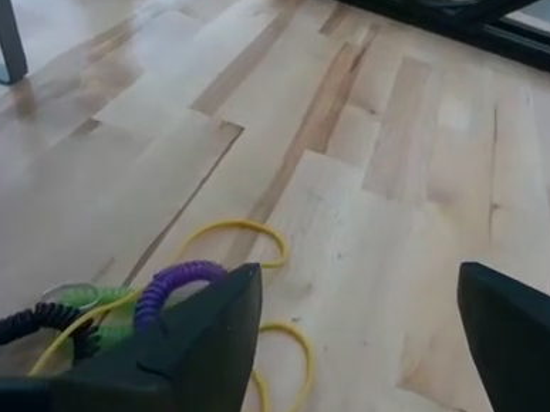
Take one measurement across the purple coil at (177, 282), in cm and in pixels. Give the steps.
Physical size ≈ 3.9 cm
Edges: (135, 310), (210, 261)
Size in pixels = √((210 − 135)² + (310 − 261)²) = 90 px
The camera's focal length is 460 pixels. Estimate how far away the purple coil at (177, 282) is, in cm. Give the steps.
Distance = focal length × physical size ÷ size in pixels = 460 × 3.9 ÷ 90 = 19.9 cm
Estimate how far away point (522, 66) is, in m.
0.51
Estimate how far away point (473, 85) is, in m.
0.44
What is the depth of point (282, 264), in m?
0.24
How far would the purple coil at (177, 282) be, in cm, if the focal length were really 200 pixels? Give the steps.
Distance = focal length × physical size ÷ size in pixels = 200 × 3.9 ÷ 90 = 8.7 cm
